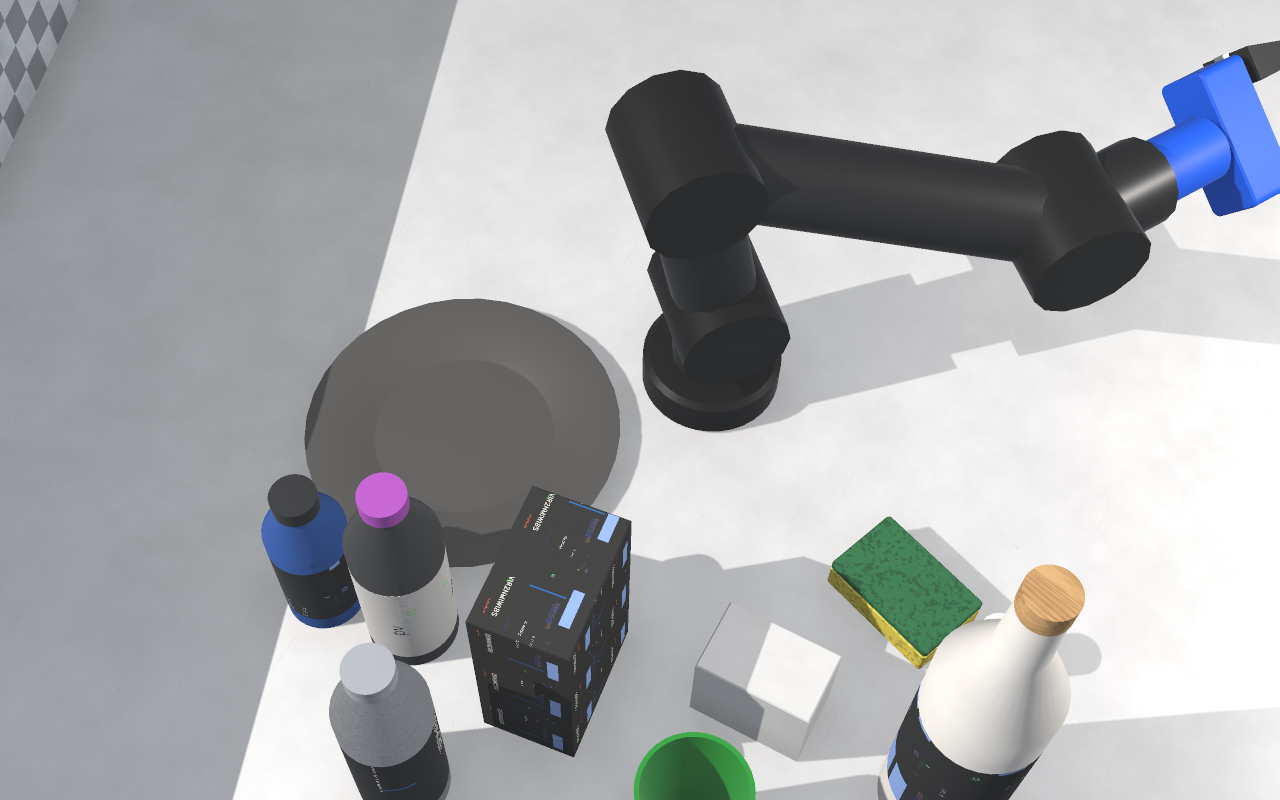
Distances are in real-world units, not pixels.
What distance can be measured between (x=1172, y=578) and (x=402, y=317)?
0.590 m

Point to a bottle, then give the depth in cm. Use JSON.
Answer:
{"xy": [388, 728], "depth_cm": 83.9}

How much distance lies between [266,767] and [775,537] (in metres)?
0.377

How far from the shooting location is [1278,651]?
1034 millimetres

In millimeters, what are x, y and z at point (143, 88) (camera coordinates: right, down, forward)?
(-422, -265, 1290)

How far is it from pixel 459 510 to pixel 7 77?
539 mm

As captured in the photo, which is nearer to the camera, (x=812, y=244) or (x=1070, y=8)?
(x=812, y=244)

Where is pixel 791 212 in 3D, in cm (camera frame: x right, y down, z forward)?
(9.2, -11.4, 92.0)

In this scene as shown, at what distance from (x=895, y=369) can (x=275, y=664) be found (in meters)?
0.500

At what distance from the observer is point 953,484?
109.9cm

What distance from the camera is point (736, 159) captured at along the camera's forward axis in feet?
2.919

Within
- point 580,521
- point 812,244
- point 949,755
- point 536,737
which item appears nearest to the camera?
point 949,755

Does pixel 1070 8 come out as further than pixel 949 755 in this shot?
Yes

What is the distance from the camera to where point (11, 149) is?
1251mm

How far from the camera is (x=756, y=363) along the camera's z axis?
3.497ft

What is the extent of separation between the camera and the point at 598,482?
1.077 m

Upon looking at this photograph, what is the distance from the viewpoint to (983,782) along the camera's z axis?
84.1 cm

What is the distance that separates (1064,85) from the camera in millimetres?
1314
